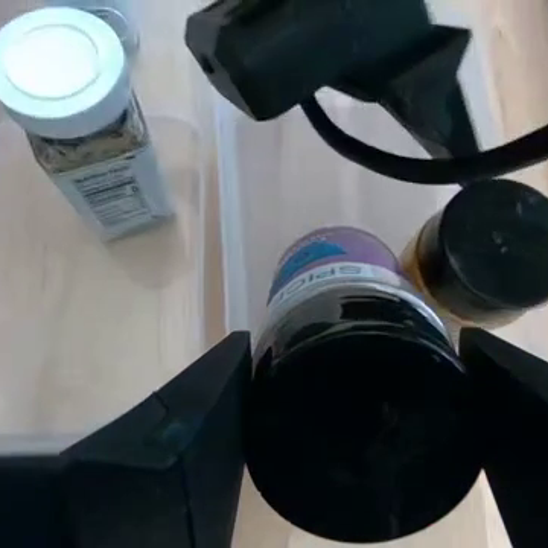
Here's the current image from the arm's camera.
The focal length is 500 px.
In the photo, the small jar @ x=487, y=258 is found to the right of the gripper.
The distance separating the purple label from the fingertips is 3.2 centimetres.
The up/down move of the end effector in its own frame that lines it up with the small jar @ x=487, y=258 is 0.5 centimetres up.
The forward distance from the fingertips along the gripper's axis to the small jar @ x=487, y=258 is 5.3 centimetres.
